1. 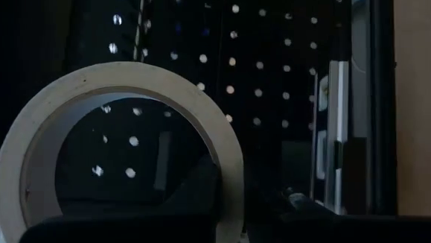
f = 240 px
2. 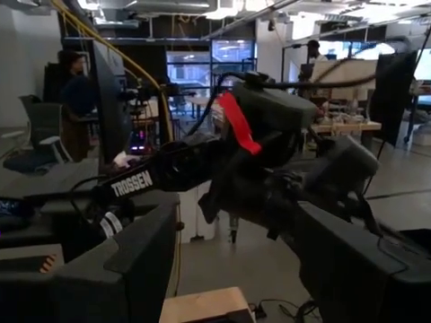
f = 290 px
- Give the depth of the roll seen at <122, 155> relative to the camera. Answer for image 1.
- 24.1 cm.
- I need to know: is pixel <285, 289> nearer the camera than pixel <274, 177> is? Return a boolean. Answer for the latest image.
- False
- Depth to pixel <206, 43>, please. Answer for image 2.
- 495.2 cm.
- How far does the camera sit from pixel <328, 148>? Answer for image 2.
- 27.7 cm.
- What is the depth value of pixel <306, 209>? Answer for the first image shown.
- 6.0 cm.
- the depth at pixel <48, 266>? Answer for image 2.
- 214.5 cm.
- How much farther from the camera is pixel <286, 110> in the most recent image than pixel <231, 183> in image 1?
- 14.4 cm.
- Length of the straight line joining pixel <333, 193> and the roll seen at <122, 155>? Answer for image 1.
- 19.9 cm.
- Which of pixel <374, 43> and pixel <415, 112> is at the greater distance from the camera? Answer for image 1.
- Pixel <374, 43>.
